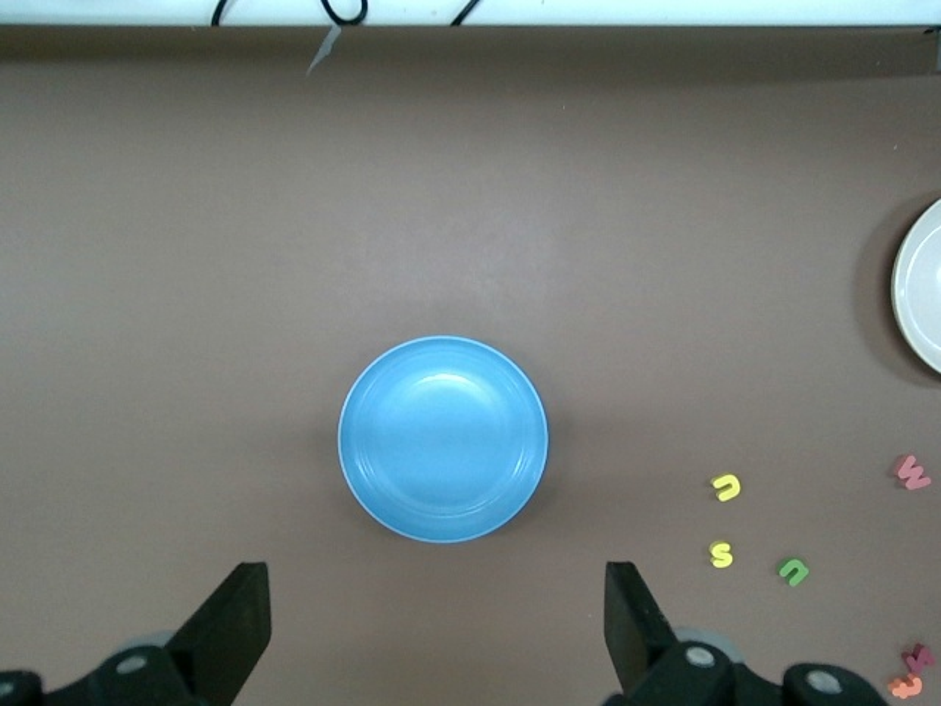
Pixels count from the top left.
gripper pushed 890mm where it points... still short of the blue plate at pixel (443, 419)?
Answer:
No
